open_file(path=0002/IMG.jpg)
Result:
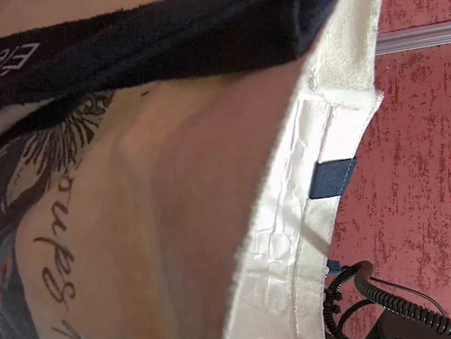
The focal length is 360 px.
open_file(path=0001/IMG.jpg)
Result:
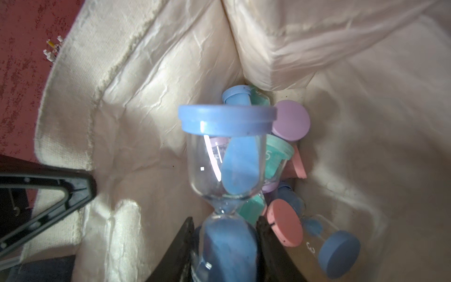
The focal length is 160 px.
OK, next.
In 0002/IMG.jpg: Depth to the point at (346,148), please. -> 12 in.
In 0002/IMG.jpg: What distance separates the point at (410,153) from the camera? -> 33 in.
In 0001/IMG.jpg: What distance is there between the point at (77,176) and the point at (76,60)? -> 3 in.
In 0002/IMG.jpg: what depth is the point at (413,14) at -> 32 in.
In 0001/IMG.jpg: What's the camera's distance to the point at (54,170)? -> 4 in.
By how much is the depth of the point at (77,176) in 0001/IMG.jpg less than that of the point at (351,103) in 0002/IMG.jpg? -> 6 in.
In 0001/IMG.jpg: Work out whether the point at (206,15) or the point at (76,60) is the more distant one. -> The point at (206,15).
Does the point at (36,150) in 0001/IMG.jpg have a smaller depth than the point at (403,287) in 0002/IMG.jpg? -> Yes.
